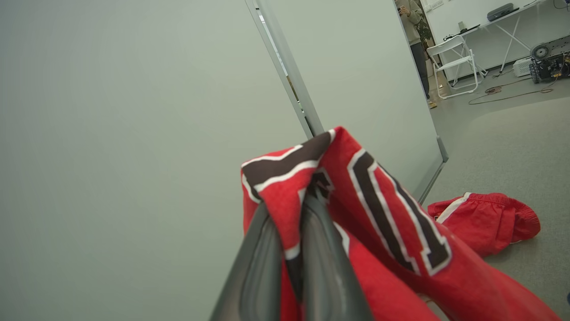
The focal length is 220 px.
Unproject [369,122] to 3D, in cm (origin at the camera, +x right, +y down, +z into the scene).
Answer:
(37.1, -13.5, 95.3)

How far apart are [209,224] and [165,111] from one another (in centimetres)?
28.1

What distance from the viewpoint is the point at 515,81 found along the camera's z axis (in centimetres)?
237.8

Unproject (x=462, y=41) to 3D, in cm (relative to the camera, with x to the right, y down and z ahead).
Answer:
(213.7, -134.8, 252.3)

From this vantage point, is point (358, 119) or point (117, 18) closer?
point (117, 18)

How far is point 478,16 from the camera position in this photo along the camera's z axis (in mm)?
2858

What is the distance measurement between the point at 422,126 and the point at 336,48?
0.765m

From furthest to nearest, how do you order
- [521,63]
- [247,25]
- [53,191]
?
[521,63] → [247,25] → [53,191]

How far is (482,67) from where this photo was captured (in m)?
3.061

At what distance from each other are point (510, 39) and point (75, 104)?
438.8cm

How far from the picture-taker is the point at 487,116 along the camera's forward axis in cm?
100.0

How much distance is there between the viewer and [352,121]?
88.7 centimetres

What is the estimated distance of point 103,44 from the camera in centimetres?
41.5

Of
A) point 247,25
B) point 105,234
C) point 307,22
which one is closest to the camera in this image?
point 105,234

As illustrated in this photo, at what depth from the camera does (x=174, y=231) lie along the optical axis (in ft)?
1.530

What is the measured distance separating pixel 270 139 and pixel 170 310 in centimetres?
47.2

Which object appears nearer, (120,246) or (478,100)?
(120,246)

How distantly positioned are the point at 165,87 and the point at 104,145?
17.1 centimetres

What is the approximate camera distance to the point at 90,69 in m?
0.399

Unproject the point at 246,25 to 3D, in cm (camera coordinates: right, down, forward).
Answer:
(-11.4, -37.7, 63.3)

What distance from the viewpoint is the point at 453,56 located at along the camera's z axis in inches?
115.88

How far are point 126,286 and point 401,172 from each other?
1112 mm

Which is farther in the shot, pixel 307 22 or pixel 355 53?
pixel 355 53
